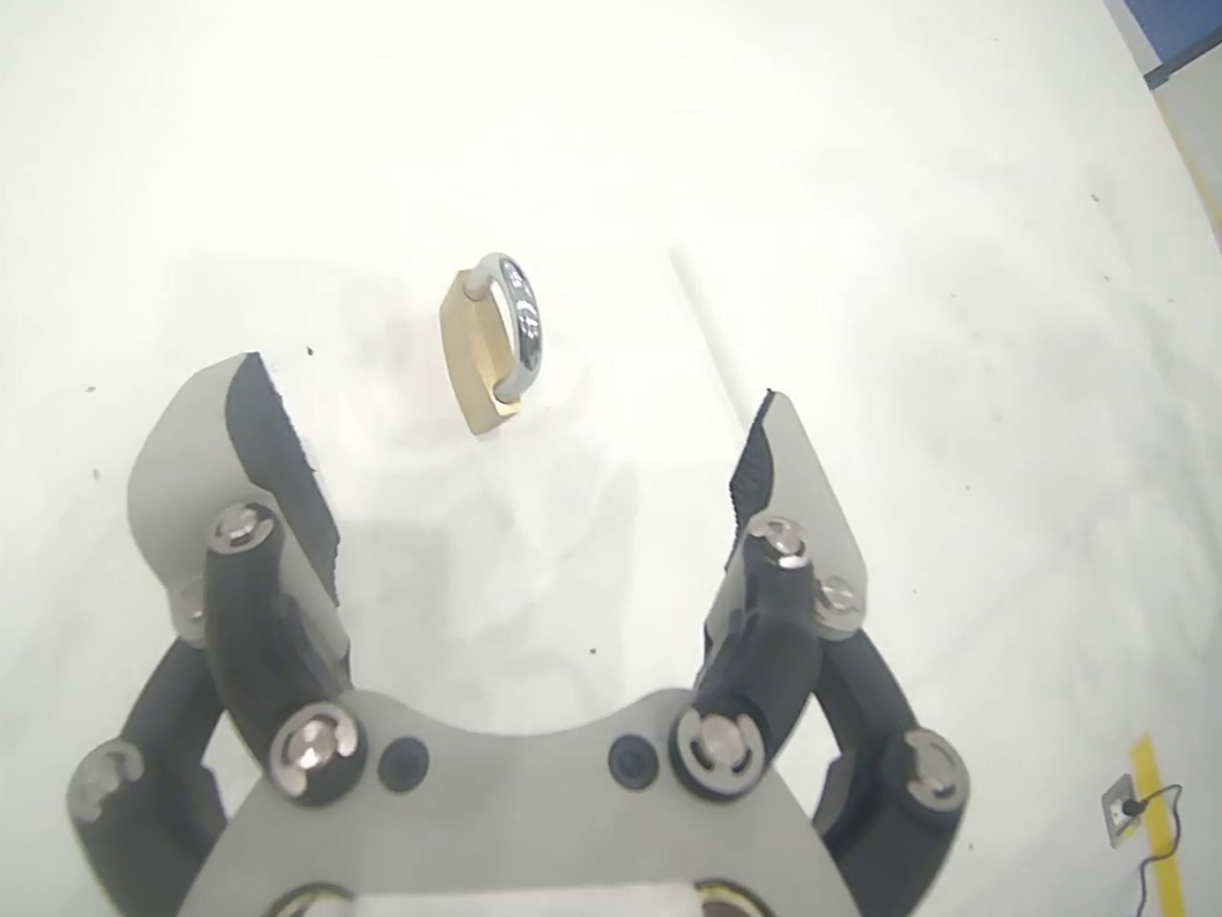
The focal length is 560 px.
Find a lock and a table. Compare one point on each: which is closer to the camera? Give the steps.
Lock: pixel (490, 353), depth ≈ 16.7 cm
Table: pixel (860, 122), depth ≈ 29.5 cm
Compare the depths: 16.7 < 29.5
Closer: lock
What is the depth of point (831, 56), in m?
0.30
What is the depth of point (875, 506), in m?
0.23
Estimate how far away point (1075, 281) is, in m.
0.33
